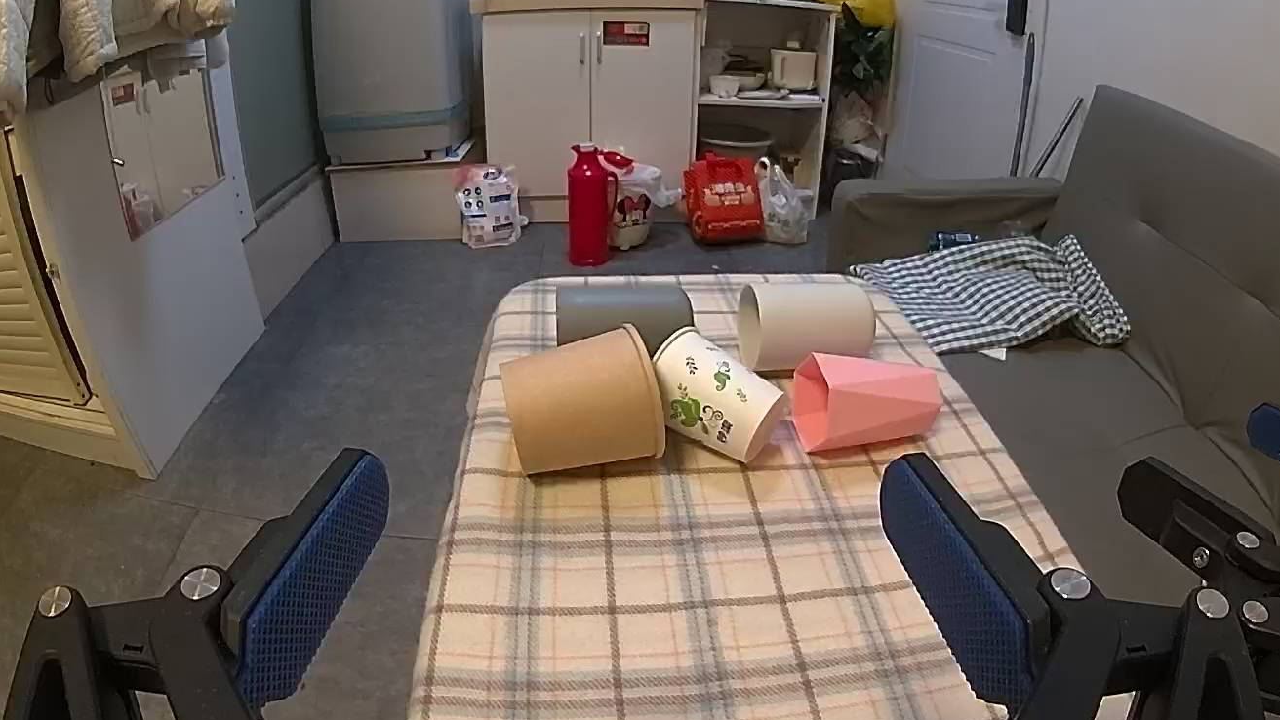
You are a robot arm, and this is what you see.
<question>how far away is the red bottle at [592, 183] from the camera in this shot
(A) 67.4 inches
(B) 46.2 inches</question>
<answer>A</answer>
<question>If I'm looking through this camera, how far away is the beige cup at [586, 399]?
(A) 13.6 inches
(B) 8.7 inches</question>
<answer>A</answer>
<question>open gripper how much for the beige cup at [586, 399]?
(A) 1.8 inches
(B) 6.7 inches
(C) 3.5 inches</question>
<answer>C</answer>
